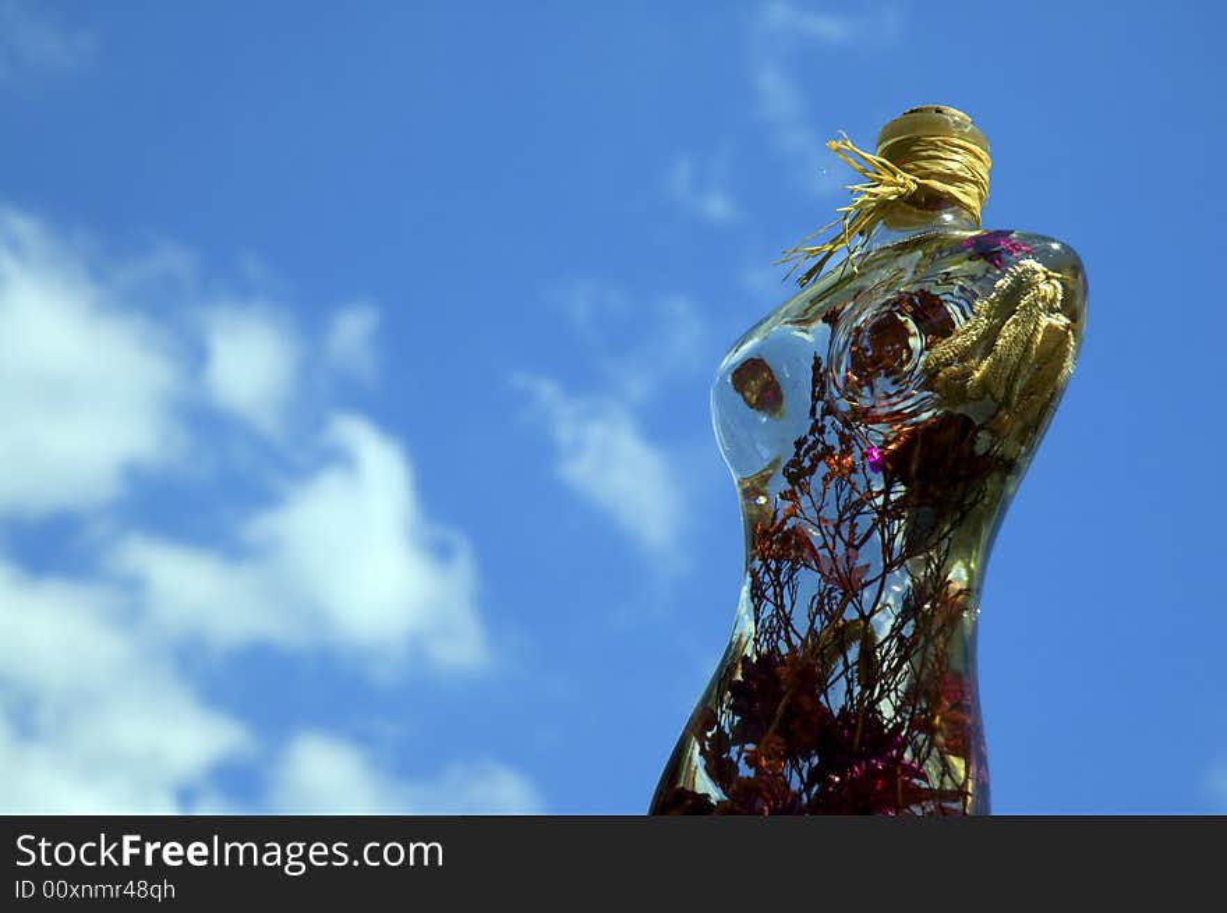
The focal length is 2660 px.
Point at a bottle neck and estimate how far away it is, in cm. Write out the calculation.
Location: (922, 222)
Edges: (869, 236), (969, 212)
Size in pixels = √((969 - 869)² + (236 - 212)²) = 103 px
Real size ≈ 2.7 cm
Distance from the camera = focal length · real size / size in pixels = 2660 · 2.7 / 103 = 69.7 cm
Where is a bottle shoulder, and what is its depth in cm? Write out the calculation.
Location: (922, 273)
Edges: (729, 349), (1075, 251)
Size in pixels = √((1075 - 729)² + (349 - 251)²) = 360 px
Real size ≈ 9.0 cm
Distance from the camera = focal length · real size / size in pixels = 2660 · 9.0 / 360 = 66.5 cm
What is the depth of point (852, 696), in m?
0.625
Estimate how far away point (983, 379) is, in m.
0.640
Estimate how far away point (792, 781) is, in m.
0.620
